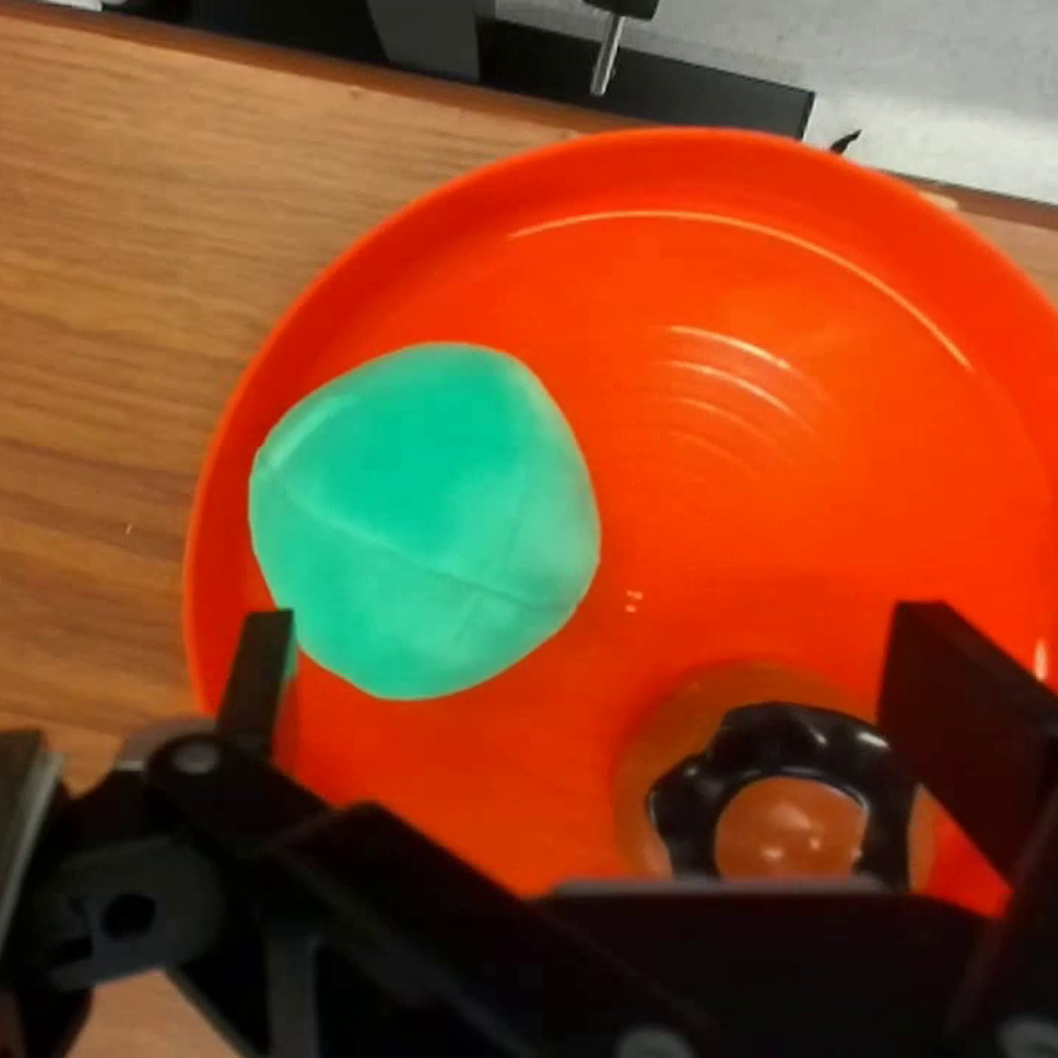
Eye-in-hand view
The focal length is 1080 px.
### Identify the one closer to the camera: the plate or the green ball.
The green ball is closer.

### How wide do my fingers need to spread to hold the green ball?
Just about 0.059 m.

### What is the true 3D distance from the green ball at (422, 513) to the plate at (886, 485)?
About 0.104 m apart.

